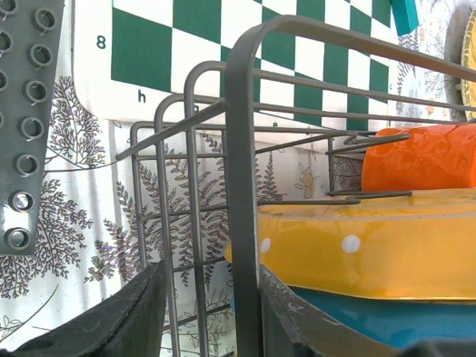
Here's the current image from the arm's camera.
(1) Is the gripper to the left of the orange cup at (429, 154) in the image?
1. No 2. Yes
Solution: 2. Yes
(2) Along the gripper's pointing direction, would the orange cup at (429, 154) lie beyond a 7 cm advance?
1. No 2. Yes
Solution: 2. Yes
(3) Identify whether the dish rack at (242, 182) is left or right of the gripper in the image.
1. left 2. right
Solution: 2. right
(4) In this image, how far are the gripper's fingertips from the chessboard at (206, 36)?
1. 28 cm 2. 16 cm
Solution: 2. 16 cm
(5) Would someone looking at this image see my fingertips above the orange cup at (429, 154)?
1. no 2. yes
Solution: 1. no
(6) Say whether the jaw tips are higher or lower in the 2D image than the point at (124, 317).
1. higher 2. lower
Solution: 1. higher
